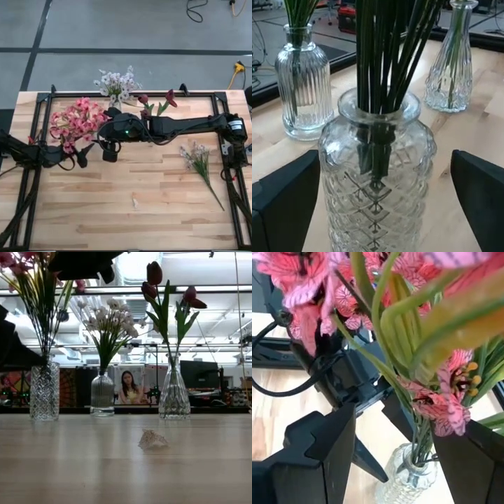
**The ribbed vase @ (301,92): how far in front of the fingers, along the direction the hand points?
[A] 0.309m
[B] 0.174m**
B

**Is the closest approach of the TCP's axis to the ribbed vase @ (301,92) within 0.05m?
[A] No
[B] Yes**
A

